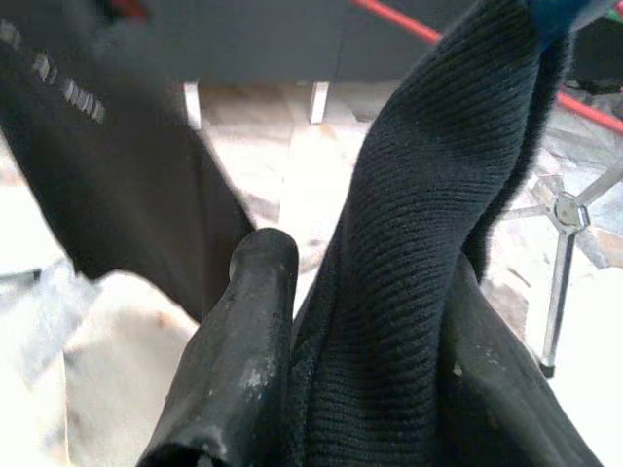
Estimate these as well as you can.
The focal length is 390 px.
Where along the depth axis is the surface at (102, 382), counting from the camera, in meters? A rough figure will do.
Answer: 0.67 meters
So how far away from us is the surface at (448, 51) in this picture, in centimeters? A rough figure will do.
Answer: 7 centimeters
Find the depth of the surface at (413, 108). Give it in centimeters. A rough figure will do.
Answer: 7 centimeters
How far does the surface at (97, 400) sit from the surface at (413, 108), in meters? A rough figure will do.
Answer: 0.76 meters
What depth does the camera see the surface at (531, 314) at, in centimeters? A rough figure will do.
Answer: 91 centimeters
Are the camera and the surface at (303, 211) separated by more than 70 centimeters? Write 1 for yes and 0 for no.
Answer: 1
